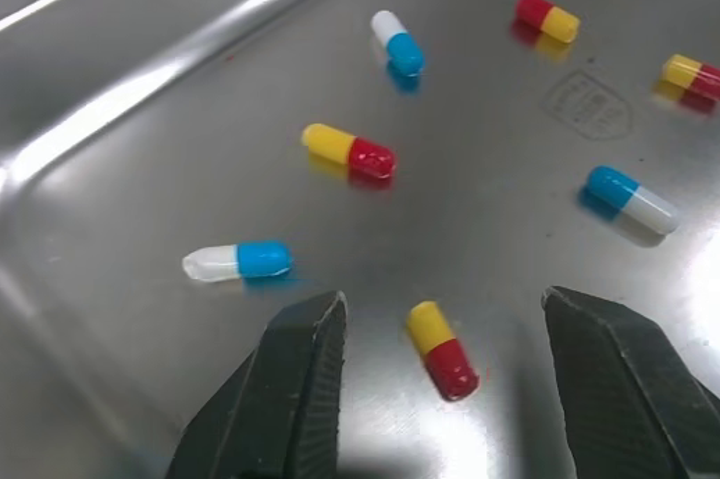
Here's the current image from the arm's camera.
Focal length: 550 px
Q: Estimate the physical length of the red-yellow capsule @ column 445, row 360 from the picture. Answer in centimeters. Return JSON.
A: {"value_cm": 2.0}
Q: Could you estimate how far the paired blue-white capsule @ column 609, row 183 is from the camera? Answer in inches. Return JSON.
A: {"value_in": 4.9}
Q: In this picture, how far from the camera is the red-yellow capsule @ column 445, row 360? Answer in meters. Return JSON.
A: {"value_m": 0.106}
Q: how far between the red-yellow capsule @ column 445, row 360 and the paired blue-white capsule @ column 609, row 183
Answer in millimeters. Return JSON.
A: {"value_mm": 57}
